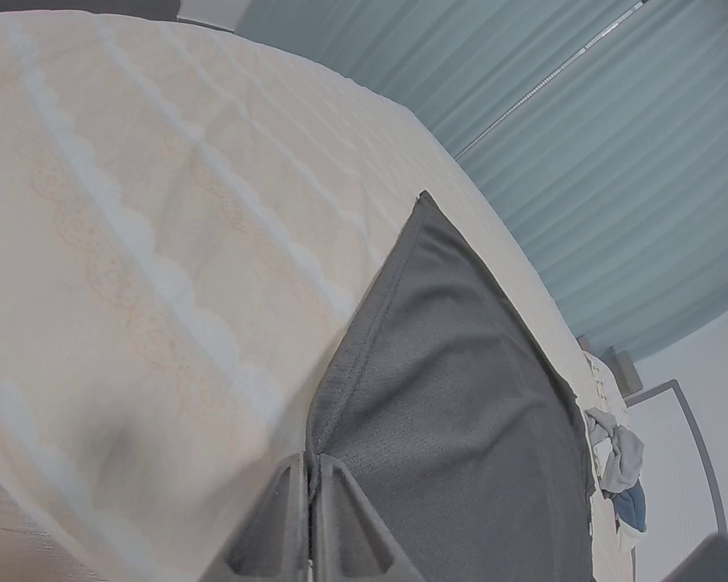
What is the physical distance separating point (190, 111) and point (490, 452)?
0.331m

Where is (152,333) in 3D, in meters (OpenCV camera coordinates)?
(-0.076, 0.015, 0.089)

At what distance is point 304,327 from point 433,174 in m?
0.578

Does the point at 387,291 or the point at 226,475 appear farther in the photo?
the point at 387,291

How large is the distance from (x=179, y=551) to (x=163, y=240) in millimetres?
123

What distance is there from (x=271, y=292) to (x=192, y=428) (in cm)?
7.4

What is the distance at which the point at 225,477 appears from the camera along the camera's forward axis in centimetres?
8.5

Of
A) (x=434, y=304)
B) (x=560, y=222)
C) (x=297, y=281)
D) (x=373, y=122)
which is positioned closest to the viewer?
(x=297, y=281)

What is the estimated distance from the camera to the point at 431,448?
15.7cm

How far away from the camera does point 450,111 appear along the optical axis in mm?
1397

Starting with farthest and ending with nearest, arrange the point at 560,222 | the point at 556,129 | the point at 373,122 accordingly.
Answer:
the point at 560,222 > the point at 556,129 > the point at 373,122

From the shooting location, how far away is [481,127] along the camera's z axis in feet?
4.537

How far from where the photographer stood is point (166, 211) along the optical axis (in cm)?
11.8

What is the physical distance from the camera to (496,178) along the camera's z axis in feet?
4.801

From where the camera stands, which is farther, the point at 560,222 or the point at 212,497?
the point at 560,222

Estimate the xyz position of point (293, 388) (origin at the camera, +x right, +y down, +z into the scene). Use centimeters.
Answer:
(-3.0, 4.3, 12.3)

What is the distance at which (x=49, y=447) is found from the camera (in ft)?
0.170

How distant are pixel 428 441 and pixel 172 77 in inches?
12.52

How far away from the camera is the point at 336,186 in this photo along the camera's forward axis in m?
0.252

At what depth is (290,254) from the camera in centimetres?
16.5

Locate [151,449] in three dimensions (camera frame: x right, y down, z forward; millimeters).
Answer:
(-68, 52, 72)

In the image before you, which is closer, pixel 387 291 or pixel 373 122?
pixel 387 291

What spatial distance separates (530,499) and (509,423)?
7.5 centimetres
